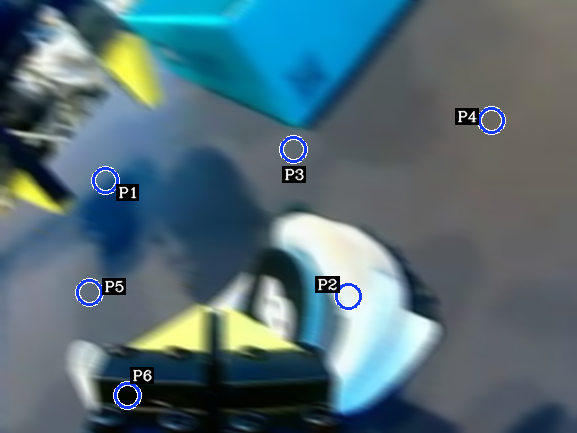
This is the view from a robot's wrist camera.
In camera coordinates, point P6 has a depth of 7.1 centimeters.
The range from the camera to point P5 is 42.4 centimeters.
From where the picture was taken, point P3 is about 38.2 centimeters away.
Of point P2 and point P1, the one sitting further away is point P1.
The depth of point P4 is 28.2 centimeters.
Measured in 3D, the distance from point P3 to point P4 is 19.4 centimeters.
